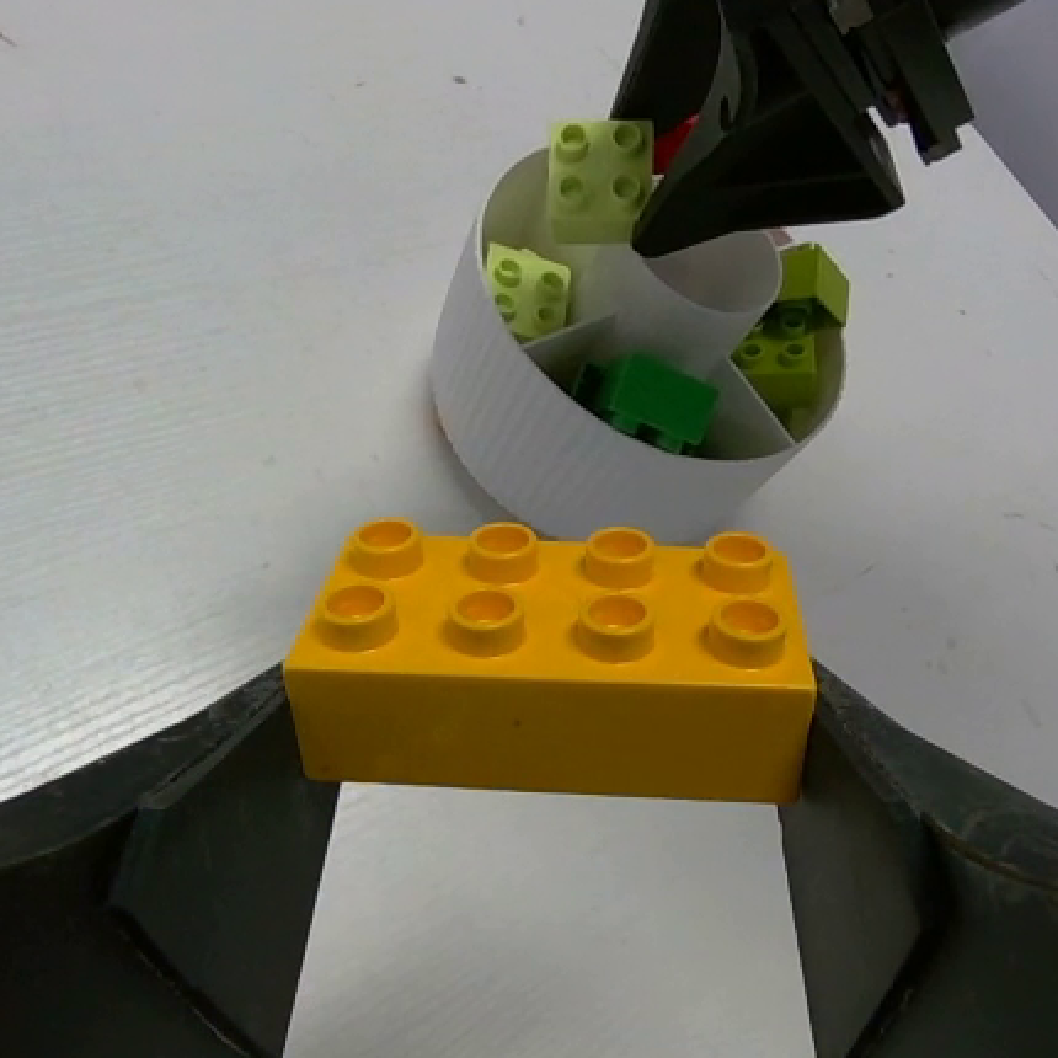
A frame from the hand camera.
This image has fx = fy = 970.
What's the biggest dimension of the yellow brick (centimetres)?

About 6.3 cm

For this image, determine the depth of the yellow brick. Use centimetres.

About 11.5 cm

